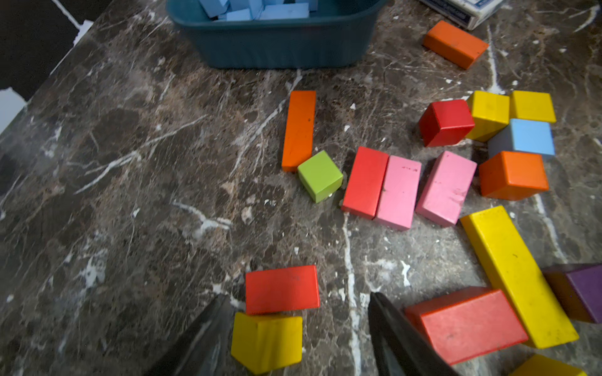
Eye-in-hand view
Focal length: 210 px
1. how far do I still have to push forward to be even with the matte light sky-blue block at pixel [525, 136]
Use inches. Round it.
Still 4 inches.
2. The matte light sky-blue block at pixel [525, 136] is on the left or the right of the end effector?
Easy: right.
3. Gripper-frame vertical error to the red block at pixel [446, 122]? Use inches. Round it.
The up/down move of the end effector in its own frame that lines it up with the red block at pixel [446, 122] is 2 inches up.
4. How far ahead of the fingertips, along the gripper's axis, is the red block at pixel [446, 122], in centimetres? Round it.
The red block at pixel [446, 122]: 13 centimetres.
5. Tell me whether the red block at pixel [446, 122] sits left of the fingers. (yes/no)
No
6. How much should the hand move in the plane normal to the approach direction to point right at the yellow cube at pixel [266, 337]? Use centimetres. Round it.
The gripper should go 2 centimetres to the left and 7 centimetres down.
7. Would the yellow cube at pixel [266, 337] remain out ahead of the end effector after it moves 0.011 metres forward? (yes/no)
Yes
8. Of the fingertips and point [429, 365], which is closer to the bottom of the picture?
Point [429, 365] is nearer the bottom of the picture than the fingertips.
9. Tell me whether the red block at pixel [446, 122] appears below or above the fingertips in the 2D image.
The red block at pixel [446, 122] appears above the fingertips in the 2D image.
